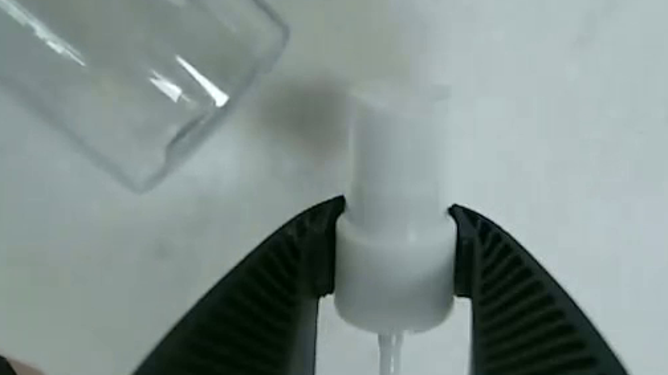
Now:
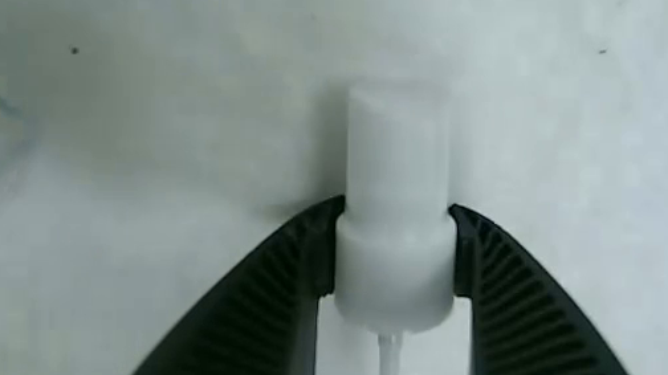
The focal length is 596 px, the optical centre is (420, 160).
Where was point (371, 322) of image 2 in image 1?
moved
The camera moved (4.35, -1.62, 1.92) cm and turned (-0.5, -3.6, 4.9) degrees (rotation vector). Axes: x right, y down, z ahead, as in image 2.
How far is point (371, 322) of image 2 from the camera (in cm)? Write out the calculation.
In image 1: it moved, so can't triangulate
Depth ≈ 12.0 cm
